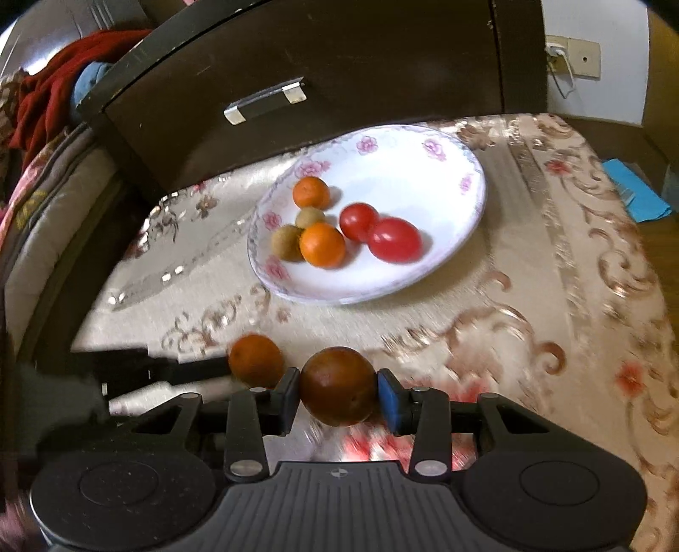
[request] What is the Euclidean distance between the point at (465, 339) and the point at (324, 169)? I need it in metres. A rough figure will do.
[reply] 0.20
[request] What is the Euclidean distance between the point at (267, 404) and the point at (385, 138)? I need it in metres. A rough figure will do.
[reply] 0.25
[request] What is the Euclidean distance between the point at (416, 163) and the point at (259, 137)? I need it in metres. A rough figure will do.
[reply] 0.18
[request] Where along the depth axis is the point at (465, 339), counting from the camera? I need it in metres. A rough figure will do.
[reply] 0.17
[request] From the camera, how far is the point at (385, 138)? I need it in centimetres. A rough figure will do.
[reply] 26
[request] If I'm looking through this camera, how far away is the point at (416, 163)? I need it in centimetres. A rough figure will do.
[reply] 24
